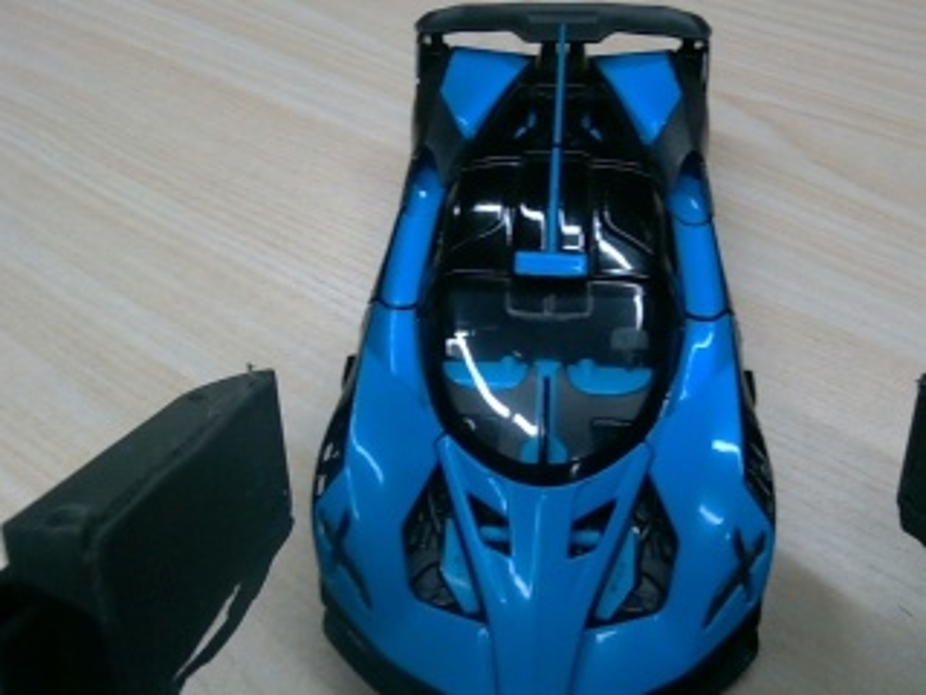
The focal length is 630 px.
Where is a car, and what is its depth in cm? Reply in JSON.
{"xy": [545, 482], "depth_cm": 9.2}
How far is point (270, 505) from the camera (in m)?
0.079
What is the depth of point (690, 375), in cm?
10.1
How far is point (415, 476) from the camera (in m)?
0.092
